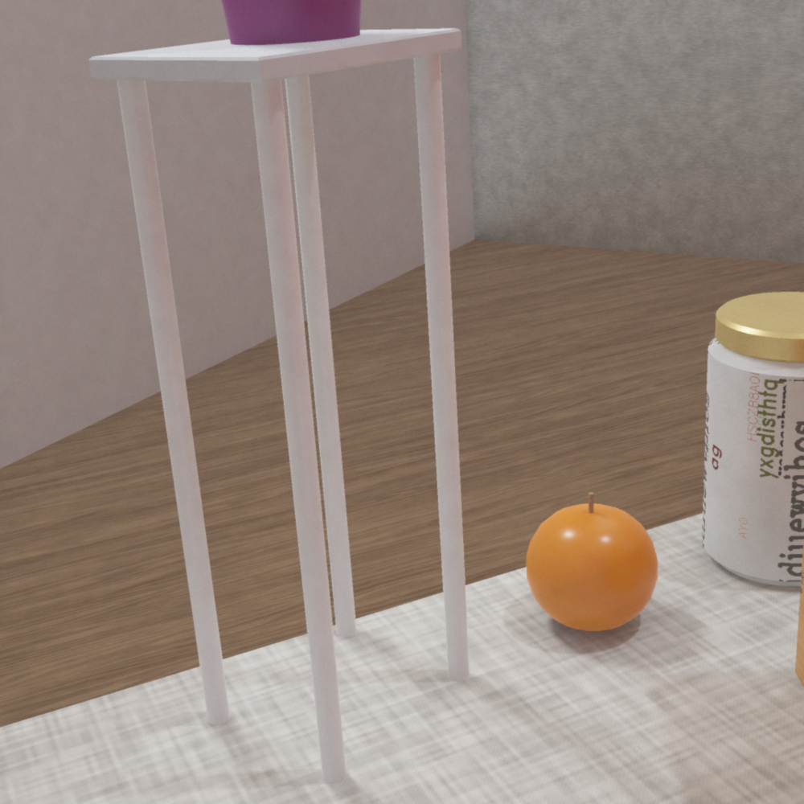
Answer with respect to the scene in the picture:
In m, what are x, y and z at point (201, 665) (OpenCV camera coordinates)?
(-0.088, 0.116, 0.522)

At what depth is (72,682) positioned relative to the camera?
6.073ft

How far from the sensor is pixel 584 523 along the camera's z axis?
56.6 centimetres

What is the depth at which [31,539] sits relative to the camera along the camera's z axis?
2.332 meters

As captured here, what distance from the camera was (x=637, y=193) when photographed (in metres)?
4.122

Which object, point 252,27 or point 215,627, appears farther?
point 215,627

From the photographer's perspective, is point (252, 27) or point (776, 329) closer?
point (252, 27)

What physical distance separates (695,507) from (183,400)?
1.934 meters

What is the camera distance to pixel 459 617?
1.769 feet

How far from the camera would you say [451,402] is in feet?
1.649

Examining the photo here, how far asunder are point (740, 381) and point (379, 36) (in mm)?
259

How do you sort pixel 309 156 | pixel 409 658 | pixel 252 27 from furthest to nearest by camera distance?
pixel 409 658, pixel 309 156, pixel 252 27

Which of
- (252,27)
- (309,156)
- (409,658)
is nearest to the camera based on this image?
(252,27)

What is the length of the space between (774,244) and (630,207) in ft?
1.679

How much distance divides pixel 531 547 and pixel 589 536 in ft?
0.108

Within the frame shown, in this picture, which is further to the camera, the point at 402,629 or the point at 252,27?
the point at 402,629

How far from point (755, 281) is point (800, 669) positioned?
3375 mm

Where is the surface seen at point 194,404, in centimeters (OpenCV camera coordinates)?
(-52.5, 0.5, 300.2)

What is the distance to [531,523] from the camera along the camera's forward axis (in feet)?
7.432

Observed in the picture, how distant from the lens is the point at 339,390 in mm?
3031

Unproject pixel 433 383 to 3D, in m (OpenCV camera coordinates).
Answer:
(0.013, -0.008, 0.501)

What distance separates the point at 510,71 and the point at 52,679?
9.844 ft

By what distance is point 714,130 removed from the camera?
154.10 inches
